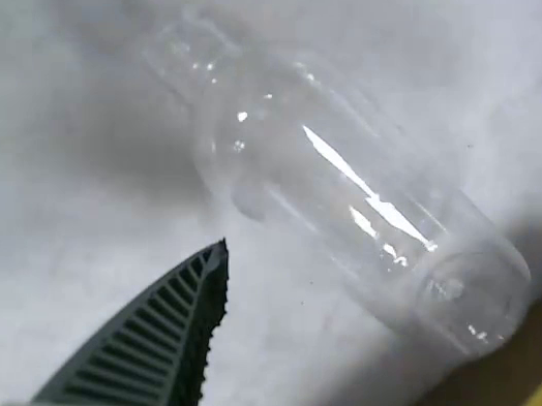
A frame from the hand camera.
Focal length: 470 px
depth of pixel x=127, y=11 ... 12.0 cm.
pixel x=39, y=67 distance to camera ... 11.8 cm.
more distant: pixel x=82, y=98 or pixel x=483, y=150 ... Pixel x=483, y=150.
